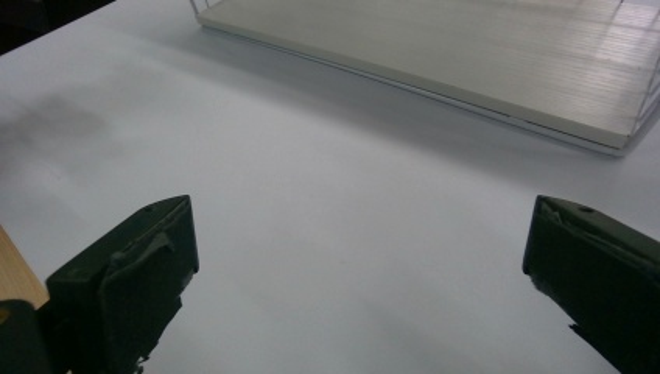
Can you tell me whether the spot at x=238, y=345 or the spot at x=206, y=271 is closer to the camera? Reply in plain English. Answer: Looking at the spot at x=238, y=345 and the spot at x=206, y=271, what sits nearer the lens is the spot at x=238, y=345.
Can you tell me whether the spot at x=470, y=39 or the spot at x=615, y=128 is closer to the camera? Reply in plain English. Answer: Looking at the spot at x=470, y=39 and the spot at x=615, y=128, what sits nearer the lens is the spot at x=615, y=128.
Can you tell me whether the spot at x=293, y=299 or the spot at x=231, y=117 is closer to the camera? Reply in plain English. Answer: Looking at the spot at x=293, y=299 and the spot at x=231, y=117, what sits nearer the lens is the spot at x=293, y=299.
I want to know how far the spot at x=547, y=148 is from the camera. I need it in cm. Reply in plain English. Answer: In this image, the depth of the spot at x=547, y=148 is roughly 20.3 cm.
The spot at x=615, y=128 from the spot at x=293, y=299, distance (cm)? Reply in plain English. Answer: The spot at x=615, y=128 and the spot at x=293, y=299 are 19.7 cm apart.
